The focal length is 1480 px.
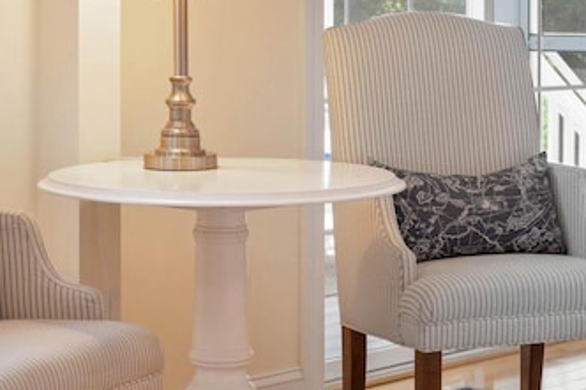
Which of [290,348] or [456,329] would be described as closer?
[456,329]

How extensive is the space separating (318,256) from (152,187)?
125 centimetres

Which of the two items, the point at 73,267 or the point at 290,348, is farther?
the point at 290,348

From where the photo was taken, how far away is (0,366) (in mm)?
2353

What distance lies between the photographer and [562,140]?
15.9ft

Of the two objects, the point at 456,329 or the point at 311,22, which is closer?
the point at 456,329

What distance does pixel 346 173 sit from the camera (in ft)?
9.92

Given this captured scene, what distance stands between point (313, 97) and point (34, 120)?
2.83 ft

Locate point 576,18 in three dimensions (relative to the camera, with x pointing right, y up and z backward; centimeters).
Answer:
(91, 57, -484)

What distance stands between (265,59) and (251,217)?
0.40 metres

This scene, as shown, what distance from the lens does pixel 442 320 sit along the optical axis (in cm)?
308

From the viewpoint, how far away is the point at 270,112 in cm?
378

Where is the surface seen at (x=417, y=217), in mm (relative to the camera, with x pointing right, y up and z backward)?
(279, -51, -3366)

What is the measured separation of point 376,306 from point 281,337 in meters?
0.63

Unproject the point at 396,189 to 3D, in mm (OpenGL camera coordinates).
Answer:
(200, 11, -2896)

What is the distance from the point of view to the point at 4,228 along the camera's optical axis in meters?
2.80

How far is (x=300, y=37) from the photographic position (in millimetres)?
3839

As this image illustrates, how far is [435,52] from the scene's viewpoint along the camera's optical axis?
11.8 ft

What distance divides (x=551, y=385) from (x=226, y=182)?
1.72 meters

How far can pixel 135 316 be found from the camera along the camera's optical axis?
3.50 metres

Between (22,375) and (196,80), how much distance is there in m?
1.38
